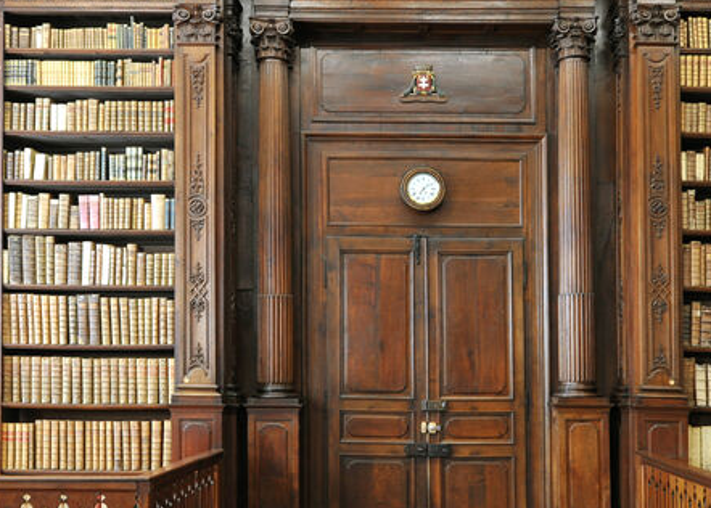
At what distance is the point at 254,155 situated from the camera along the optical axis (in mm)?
6732

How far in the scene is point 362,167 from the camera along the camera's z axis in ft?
22.3

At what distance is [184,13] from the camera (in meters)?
6.38

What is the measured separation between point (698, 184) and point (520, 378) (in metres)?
1.62

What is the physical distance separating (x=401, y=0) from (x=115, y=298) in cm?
253

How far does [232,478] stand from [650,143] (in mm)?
3189

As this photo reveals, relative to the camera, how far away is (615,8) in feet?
21.6

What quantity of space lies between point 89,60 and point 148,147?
64 cm

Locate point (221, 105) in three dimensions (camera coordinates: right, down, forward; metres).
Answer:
(-0.80, -0.89, 6.38)

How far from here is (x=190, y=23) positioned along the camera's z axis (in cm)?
639

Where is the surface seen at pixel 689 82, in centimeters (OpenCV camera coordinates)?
(201, -103, 636)

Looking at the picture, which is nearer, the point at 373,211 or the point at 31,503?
the point at 31,503

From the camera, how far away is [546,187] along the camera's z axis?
6.68 meters

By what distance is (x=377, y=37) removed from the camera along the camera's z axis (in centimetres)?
681

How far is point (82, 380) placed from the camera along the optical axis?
6.40 metres

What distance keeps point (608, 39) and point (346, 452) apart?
308 cm

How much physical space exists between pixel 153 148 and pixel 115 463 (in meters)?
1.95

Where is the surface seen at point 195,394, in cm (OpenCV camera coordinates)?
(-93, 82, 618)

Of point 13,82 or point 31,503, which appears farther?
point 13,82

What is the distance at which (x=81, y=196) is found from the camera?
646 centimetres
